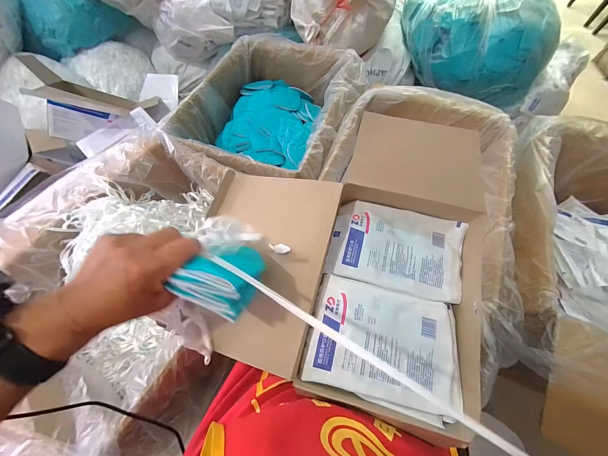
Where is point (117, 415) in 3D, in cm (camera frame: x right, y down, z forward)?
(-28.5, 28.6, 39.4)

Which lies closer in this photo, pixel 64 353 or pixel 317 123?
pixel 64 353

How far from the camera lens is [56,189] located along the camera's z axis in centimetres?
64.2

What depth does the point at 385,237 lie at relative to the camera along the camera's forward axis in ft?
1.26

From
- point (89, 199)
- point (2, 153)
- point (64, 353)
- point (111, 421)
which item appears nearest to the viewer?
point (64, 353)

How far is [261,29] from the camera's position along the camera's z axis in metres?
1.16

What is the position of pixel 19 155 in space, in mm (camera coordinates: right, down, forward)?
(-1138, -288, 1029)

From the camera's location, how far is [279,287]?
329 mm

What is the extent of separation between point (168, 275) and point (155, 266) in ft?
0.05

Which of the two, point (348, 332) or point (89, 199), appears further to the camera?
point (89, 199)

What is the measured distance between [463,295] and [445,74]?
3.924 feet

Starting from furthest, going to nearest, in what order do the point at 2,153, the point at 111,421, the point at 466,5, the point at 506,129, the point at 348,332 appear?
1. the point at 466,5
2. the point at 2,153
3. the point at 506,129
4. the point at 111,421
5. the point at 348,332

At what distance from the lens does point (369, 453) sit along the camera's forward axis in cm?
23.7

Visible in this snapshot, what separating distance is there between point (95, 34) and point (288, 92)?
3.693 ft

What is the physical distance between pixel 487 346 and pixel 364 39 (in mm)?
1215

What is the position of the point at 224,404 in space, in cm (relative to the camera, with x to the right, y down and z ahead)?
(-11.9, 26.4, 38.5)

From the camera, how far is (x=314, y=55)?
938 millimetres

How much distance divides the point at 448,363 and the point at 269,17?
55.80 inches

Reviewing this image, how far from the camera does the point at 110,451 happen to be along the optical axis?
370 mm

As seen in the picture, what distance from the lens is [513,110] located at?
1.26 meters

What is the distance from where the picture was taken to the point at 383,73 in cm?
124.0

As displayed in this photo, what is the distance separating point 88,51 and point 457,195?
1.81 meters

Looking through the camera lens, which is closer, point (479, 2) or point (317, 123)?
point (317, 123)
